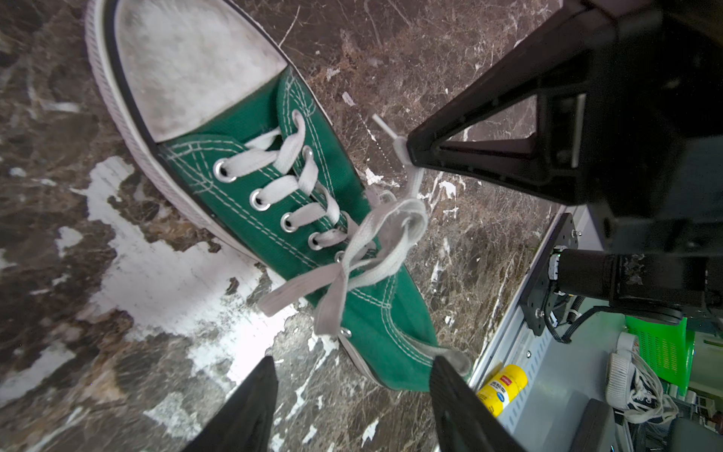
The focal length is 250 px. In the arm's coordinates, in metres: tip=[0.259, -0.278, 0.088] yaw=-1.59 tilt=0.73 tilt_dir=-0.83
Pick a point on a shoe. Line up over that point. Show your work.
Shoe: at (219, 116)
Going straight down, the gripper lands at: (279, 313)
Offset right in the image: about -0.039 m
Offset up in the image: about 0.093 m
Image right, in the arm's axes = (cos(yaw), sin(yaw)) = (cos(-1.59), sin(-1.59)) = (-0.019, -1.000)
Image up, in the arm's axes = (-sin(yaw), cos(yaw)) = (1.000, -0.019)
Move = offset right * image right + offset up * image up = -0.039 * (-0.019, -1.000) + 0.093 * (1.000, -0.019) = (0.094, 0.037) m
New position = tip + move = (0.259, -0.278) + (0.094, 0.037) = (0.353, -0.241) m
Length of the move = sqrt(0.094^2 + 0.037^2) = 0.101 m
Lined up before moving (within 0.02 m)? 0.101 >= 0.02, so no
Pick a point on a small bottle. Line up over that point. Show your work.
Small bottle: at (498, 393)
Going straight down, the gripper lands at: (279, 313)
Offset right in the image: about 0.236 m
Offset up in the image: about -0.117 m
Image right, in the arm's axes = (cos(yaw), sin(yaw)) = (cos(-1.59), sin(-1.59)) = (-0.019, -1.000)
Image up, in the arm's axes = (-sin(yaw), cos(yaw)) = (1.000, -0.019)
Move = offset right * image right + offset up * image up = 0.236 * (-0.019, -1.000) + (-0.117) * (1.000, -0.019) = (-0.121, -0.234) m
New position = tip + move = (0.259, -0.278) + (-0.121, -0.234) = (0.138, -0.512) m
Length of the move = sqrt((-0.121)^2 + (-0.234)^2) = 0.263 m
Lined up before moving (within 0.02 m)? 0.263 >= 0.02, so no
